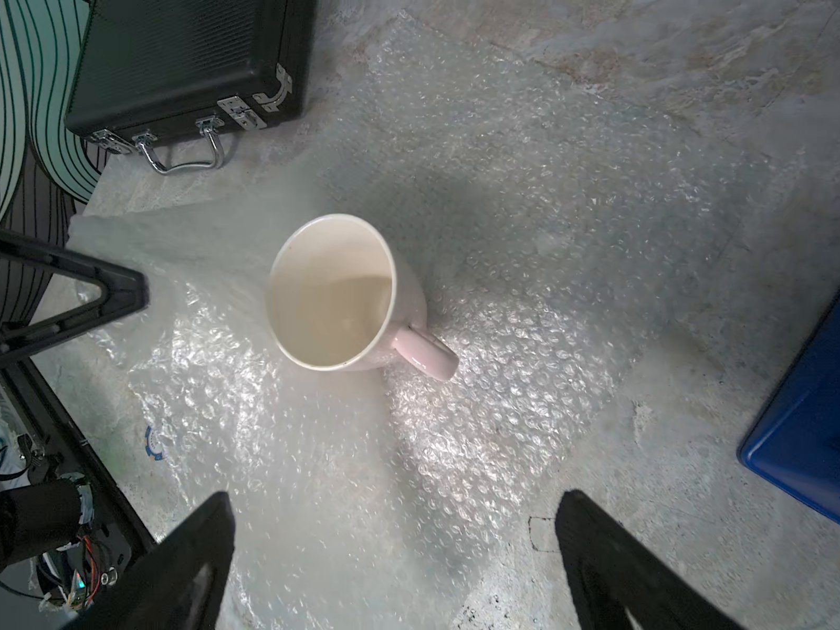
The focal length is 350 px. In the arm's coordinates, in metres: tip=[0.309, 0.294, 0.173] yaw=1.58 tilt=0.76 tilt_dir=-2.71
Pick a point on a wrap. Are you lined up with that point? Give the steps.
Wrap: pixel (504, 273)
Spot straight below the gripper: (478, 442)
Error right in the image ≈ 0.024 m
Error up in the image ≈ 0.113 m
Image right, in the arm's axes = (cos(yaw), sin(yaw)) = (cos(1.58), sin(1.58)) = (-0.009, 1.000)
Image up, in the arm's axes = (-sin(yaw), cos(yaw)) = (-1.000, -0.009)
Move = error right · image right + error up · image up = 0.024 · (-0.009, 1.000) + 0.113 · (-1.000, -0.009) = (-0.113, 0.023) m
New position = tip + move = (0.309, 0.294) + (-0.113, 0.023) = (0.196, 0.317) m
Length of the move = √((-0.113)² + 0.023²) = 0.115 m
Lined up (within 0.02 m)? 0.115 ≥ 0.02, so no
